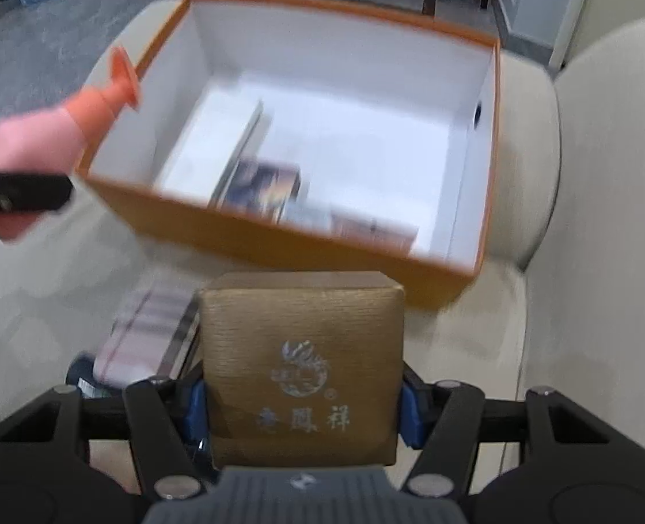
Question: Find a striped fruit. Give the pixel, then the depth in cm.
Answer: I can't see the striped fruit here.

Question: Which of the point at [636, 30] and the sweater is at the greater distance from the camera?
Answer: I don't see the sweater anywhere in the frame.

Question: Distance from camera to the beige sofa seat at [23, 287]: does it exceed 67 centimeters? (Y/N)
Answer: N

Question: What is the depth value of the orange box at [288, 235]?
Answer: 25.2 centimeters

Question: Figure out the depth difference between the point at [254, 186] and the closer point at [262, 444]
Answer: 24.5 centimeters

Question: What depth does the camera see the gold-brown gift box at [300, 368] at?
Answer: 10.4 centimeters

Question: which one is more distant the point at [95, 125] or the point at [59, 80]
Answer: The point at [59, 80]

